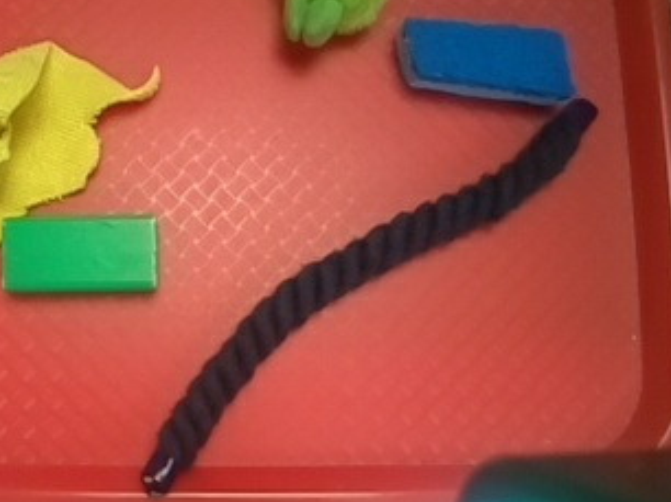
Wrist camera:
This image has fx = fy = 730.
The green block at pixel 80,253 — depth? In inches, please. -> 10.6
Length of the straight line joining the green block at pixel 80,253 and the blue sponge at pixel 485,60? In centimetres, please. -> 17.9
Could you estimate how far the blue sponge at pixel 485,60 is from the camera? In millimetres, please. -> 309
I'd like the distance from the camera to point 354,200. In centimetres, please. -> 30.4
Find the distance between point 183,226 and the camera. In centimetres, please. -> 29.0
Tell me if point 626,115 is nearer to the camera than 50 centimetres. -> yep
